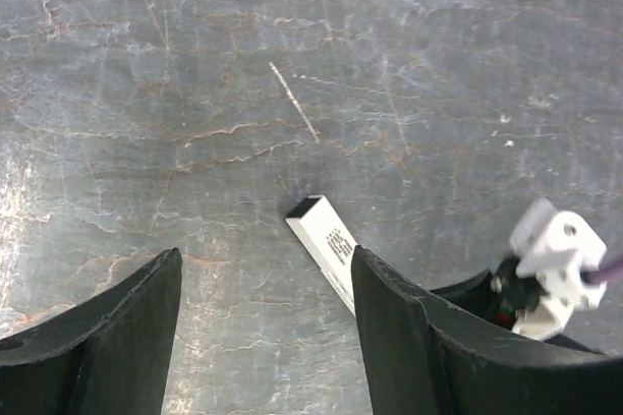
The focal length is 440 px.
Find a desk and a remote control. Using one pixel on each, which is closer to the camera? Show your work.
Desk: at (37, 113), depth ≈ 26.9 cm
Remote control: at (328, 244), depth ≈ 32.5 cm
Comparison: 26.9 < 32.5
Closer: desk
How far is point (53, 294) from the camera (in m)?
0.28
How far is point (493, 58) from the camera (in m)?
0.41
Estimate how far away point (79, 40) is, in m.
0.27
